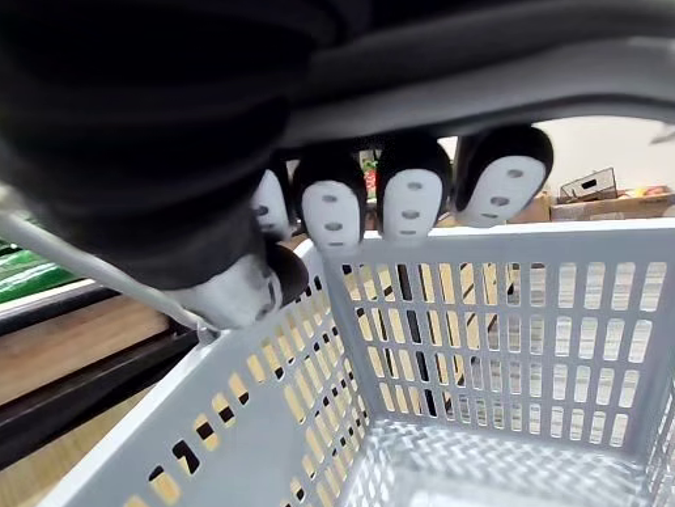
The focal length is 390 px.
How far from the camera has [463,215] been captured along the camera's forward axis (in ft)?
0.319

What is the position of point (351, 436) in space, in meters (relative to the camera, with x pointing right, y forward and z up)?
(0.012, 0.331, -0.154)

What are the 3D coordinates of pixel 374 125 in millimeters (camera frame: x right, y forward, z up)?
(7, 73, 24)

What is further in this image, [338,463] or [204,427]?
[338,463]

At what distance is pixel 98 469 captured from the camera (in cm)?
14.2

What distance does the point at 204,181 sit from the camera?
65mm

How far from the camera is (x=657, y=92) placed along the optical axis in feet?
0.201

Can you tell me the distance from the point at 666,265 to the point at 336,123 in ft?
0.826

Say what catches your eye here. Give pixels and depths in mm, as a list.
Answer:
- basket (523, 321): 262 mm

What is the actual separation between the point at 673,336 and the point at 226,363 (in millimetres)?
254

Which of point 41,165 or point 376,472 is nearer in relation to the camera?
point 41,165

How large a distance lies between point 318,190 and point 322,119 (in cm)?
1.5

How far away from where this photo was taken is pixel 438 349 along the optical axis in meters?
0.302

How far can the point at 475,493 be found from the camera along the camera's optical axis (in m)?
0.314

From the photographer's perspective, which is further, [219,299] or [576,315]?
[576,315]

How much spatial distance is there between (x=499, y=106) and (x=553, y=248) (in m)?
0.210

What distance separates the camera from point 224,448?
20.7cm

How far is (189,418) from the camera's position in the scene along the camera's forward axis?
0.616ft
